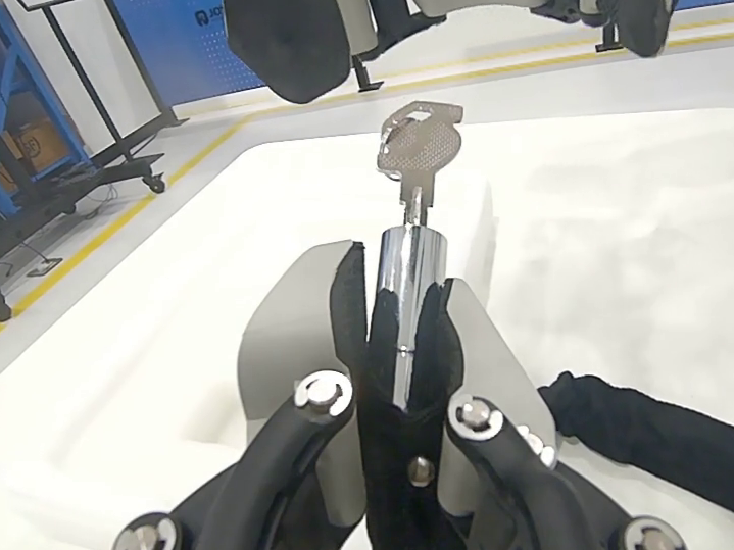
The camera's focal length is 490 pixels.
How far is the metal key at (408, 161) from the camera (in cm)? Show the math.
Real size ≈ 1.7 cm
Edges: (377, 157), (445, 166)
Apparent size = √((445 − 377)² + (166 − 157)²) = 69 px
Depth = focal length × real size / apparent size = 490 × 1.7 / 69 = 12.1 cm
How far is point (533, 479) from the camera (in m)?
0.078
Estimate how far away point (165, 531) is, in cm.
7.3
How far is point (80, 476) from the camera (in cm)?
22.3
